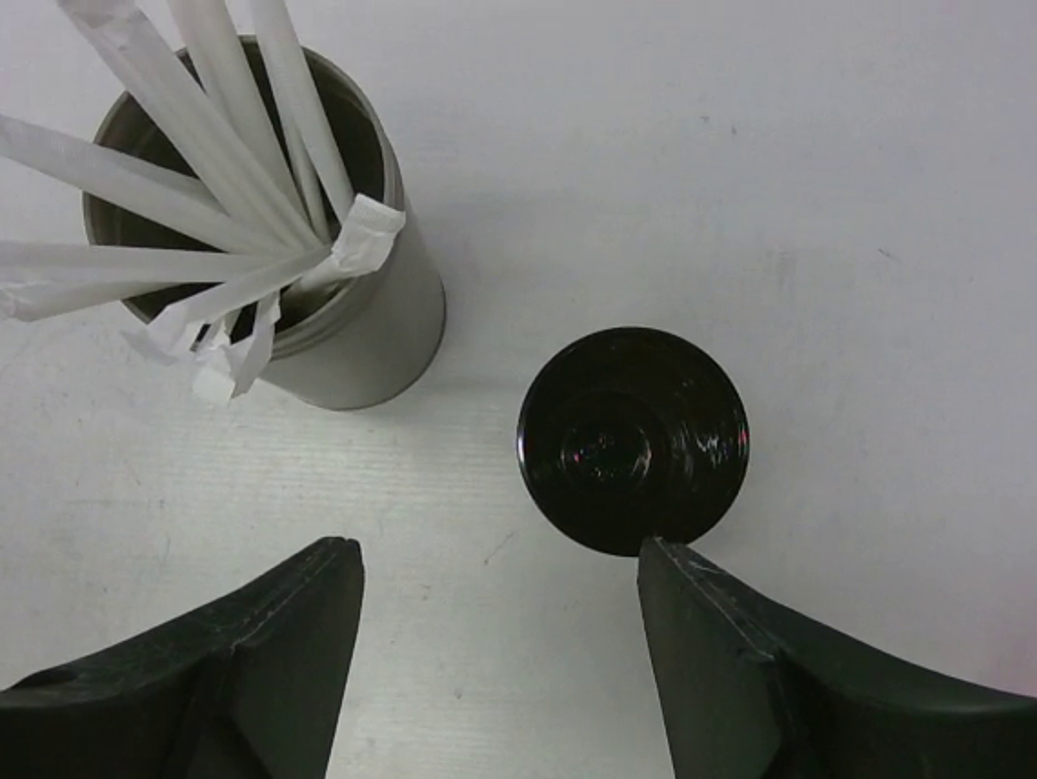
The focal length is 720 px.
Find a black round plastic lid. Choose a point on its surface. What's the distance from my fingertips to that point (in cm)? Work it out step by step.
Where the fingertips would meet: at (487, 524), depth ≈ 14.9 cm
Black round plastic lid: at (634, 426), depth ≈ 35.3 cm
Ahead = object depth - fingertip depth = 35.3 - 14.9 = 20.4 cm
Right of the fingertips ≈ 6.8 cm
Down from the fingertips ≈ -2.3 cm
Straight-line distance = √(ahead² + right² + down²) = √(20.4² + 6.8² + (-2.3)²) = 21.6 cm
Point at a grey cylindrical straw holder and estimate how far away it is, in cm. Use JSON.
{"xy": [353, 350], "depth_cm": 27.5}
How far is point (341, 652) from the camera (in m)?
0.136
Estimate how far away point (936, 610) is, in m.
0.360
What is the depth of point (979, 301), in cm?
37.5
